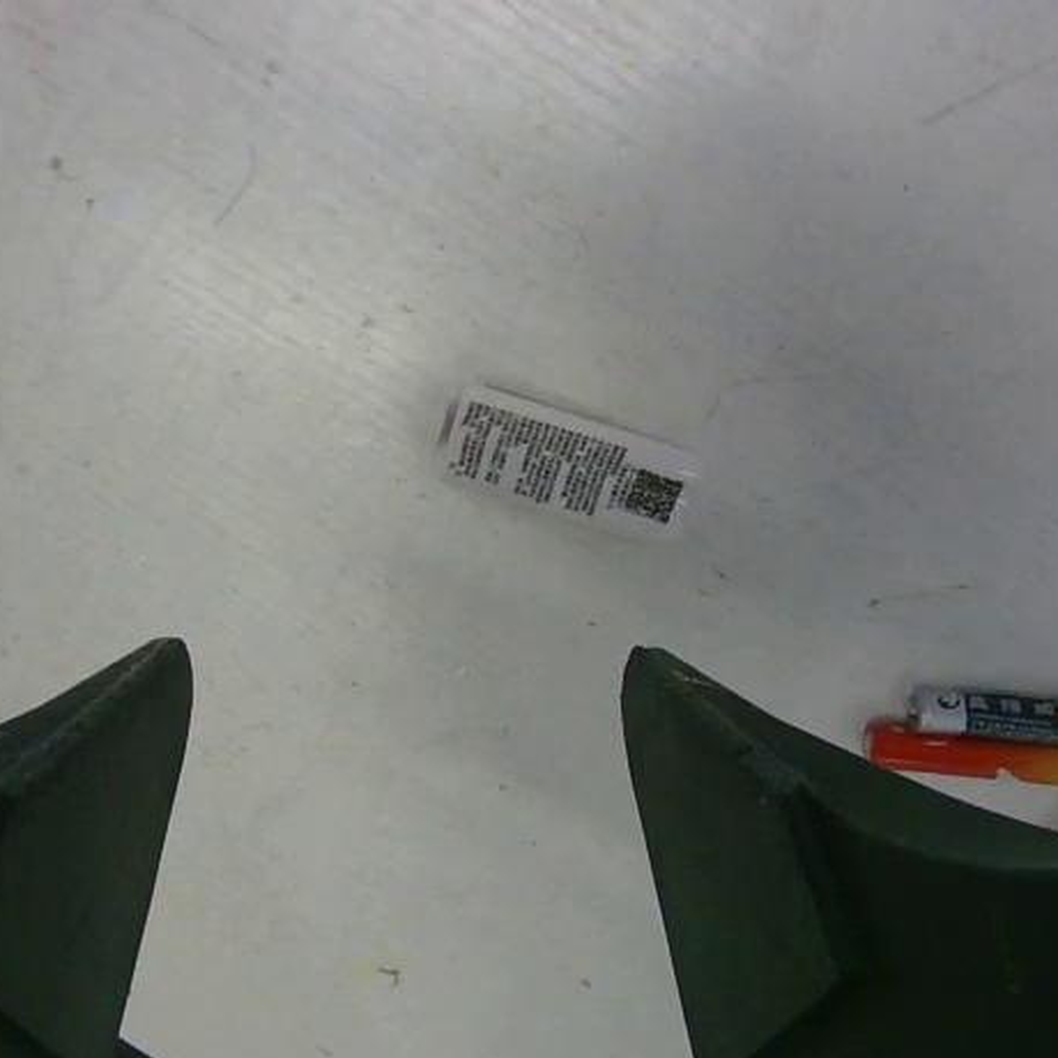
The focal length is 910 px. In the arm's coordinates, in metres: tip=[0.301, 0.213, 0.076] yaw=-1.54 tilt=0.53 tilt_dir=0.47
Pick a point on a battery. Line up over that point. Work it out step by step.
Battery: at (994, 714)
Going straight down, the gripper lands at: (482, 511)
Offset right in the picture ≈ 0.117 m
Offset up in the picture ≈ -0.036 m
Picture right, in the arm's axes = (cos(yaw), sin(yaw)) = (cos(-1.54), sin(-1.54)) = (0.031, -1.000)
Picture up, in the arm's axes = (-sin(yaw), cos(yaw)) = (1.000, 0.031)
Move = offset right * picture right + offset up * picture up = 0.117 * (0.031, -1.000) + (-0.036) * (1.000, 0.031) = (-0.032, -0.118) m
New position = tip + move = (0.301, 0.213) + (-0.032, -0.118) = (0.269, 0.095) m
Length of the move = sqrt((-0.032)^2 + (-0.118)^2) = 0.122 m
Lined up to begin with (within 0.02 m)? 0.122 >= 0.02, so no
